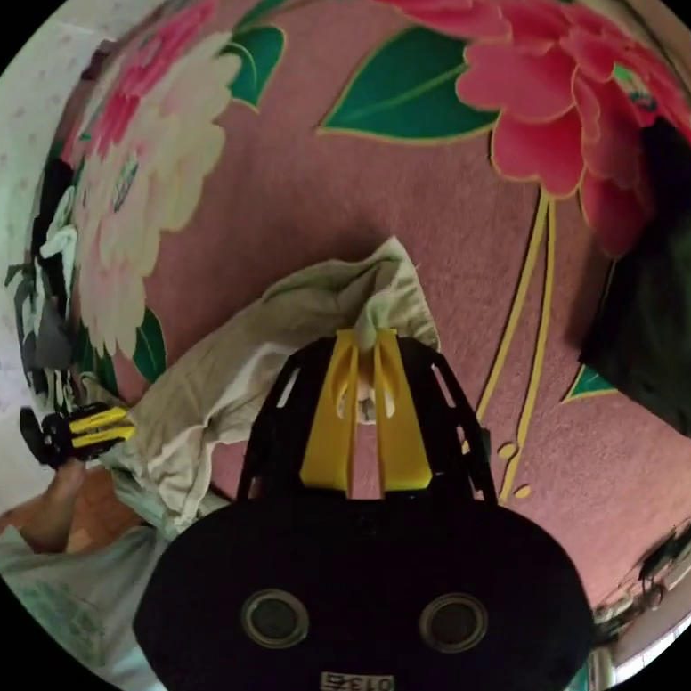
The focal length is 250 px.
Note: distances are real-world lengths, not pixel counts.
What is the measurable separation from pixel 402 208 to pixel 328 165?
2.73 inches

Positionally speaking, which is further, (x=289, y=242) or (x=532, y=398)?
(x=289, y=242)

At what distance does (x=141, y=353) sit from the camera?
0.884ft

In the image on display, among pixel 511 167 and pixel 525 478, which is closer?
pixel 511 167

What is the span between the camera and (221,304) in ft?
0.698

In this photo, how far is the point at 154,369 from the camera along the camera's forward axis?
10.31 inches

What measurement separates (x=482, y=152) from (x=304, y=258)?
0.506ft

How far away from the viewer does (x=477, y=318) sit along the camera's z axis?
0.152 m

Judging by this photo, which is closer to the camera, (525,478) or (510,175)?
(510,175)

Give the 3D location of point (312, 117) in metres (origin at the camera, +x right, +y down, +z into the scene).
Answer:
(-0.032, -0.191, 0.157)

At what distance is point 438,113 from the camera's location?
129mm

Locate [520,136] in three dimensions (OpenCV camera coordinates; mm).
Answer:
(125, -152, 114)

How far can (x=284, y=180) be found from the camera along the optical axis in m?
0.175

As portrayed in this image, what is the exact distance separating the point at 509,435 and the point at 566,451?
0.191 ft

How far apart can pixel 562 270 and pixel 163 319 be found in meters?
0.377

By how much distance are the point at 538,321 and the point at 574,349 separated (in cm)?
3.8

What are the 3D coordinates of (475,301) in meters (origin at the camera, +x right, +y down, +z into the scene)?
(0.086, -0.029, 0.150)

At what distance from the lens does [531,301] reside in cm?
13.7

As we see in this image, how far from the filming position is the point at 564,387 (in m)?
0.137

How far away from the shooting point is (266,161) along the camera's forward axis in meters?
0.177

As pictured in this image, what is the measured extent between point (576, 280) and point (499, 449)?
0.137 meters
